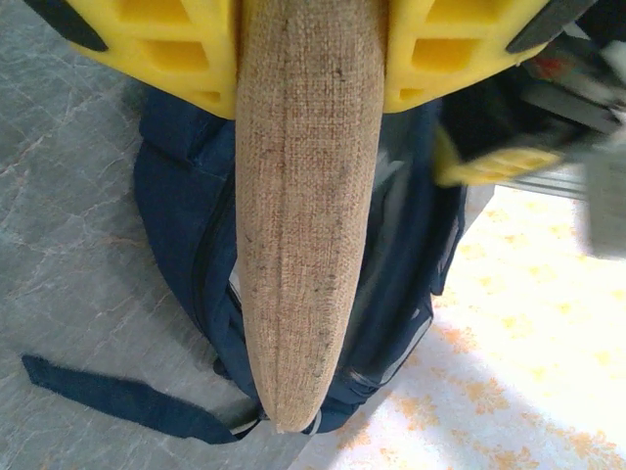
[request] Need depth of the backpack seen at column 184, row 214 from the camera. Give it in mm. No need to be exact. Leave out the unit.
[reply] 221
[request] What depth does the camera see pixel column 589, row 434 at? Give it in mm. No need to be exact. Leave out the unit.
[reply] 457
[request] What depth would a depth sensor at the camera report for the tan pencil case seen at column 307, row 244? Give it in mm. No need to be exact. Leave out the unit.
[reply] 77
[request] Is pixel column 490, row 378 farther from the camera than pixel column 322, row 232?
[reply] yes
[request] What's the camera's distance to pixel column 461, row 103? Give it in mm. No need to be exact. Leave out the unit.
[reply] 195
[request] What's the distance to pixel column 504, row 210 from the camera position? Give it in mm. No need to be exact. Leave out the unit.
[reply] 850
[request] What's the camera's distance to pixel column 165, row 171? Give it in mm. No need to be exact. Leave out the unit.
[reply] 221
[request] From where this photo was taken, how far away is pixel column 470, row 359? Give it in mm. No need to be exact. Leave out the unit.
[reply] 562
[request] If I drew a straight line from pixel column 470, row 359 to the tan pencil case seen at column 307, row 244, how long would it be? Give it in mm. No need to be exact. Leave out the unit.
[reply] 570
